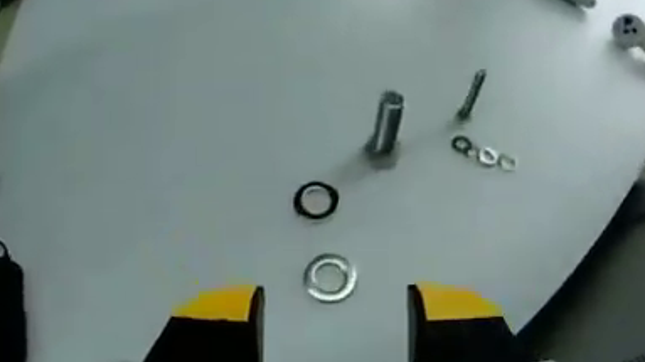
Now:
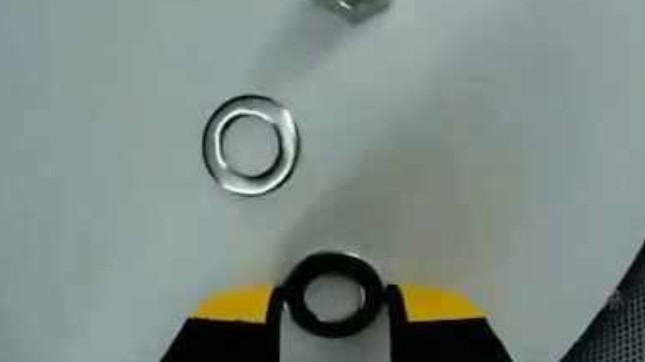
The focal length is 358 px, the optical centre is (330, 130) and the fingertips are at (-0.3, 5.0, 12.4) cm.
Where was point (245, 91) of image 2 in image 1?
[320, 181]
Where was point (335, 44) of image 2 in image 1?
[366, 176]
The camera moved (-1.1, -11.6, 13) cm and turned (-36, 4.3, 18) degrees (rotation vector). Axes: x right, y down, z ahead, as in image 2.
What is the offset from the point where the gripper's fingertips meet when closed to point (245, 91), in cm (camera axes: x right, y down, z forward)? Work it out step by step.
In image 1: (320, 181)
Lens distortion: small
With the camera's turn undone = (320, 181) rotated by (36, -4.3, -18) degrees = (269, -50)
Disparity in y = -50 - 91 = -141 px
Pixels from centre = -50 - 130 = -180 px
Depth = (focal length · move down - pixels from centre · move ahead) / disparity = (358 · (-11.6) - (-180) · 13) / (-141) = (-4152.8 - (-2340)) / (-141) = -1812.8 / (-141) = 12.9 cm
Right of the camera = (x - centre x) · depth / focal length = (245 - 330) · 12.9 / 358 = -3.1 cm
Down from the camera = (y - centre y) · depth / focal length = (91 - 130) · 12.9 / 358 = -1.4 cm
From the fingertips = (right, down, depth) - fingertips = (-3.1, -1.4, 12.9) - (-0.3, 5.0, 12.4) = (-2.8, -6.4, 0.5) cm
Between the fingers? no
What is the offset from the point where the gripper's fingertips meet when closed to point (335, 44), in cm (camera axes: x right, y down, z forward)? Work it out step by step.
In image 1: (366, 176)
Lens distortion: small
With the camera's turn undone = (366, 176) rotated by (36, -4.3, -18) degrees = (316, -73)
Disparity in y = -73 - 44 = -117 px
Pixels from centre = -73 - 130 = -203 px
Depth = (focal length · move down - pixels from centre · move ahead) / disparity = (358 · (-11.6) - (-203) · 13) / (-117) = (-4152.8 - (-2639)) / (-117) = -1513.8 / (-117) = 12.9 cm
Right of the camera = (x - centre x) · depth / focal length = (335 - 330) · 12.9 / 358 = 0.2 cm
Down from the camera = (y - centre y) · depth / focal length = (44 - 130) · 12.9 / 358 = -3.1 cm
From the fingertips = (right, down, depth) - fingertips = (0.2, -3.1, 12.9) - (-0.3, 5.0, 12.4) = (0.5, -8.1, 0.5) cm
Between the fingers? no
